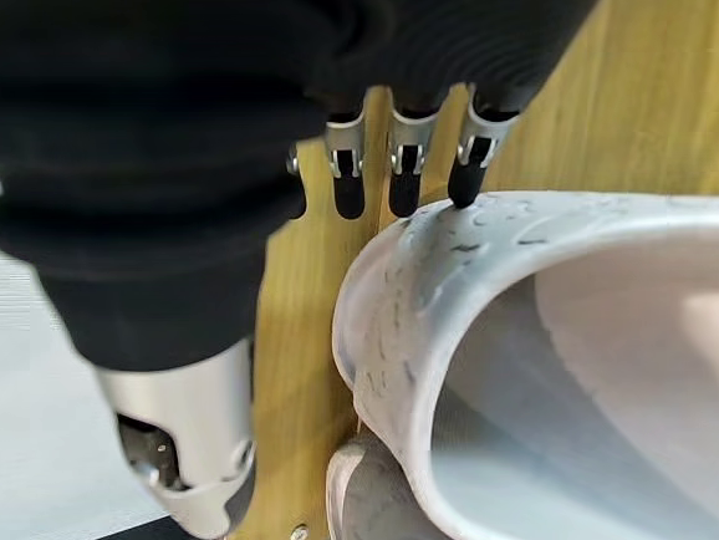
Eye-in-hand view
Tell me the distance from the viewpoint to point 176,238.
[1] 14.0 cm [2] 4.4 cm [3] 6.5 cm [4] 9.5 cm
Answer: 2
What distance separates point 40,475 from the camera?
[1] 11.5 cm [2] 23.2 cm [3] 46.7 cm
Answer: 1
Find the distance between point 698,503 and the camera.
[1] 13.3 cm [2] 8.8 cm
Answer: 1
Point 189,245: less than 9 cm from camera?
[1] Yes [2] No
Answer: 1
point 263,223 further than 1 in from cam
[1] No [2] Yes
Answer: 2
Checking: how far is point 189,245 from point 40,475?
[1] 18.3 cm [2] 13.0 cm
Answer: 2
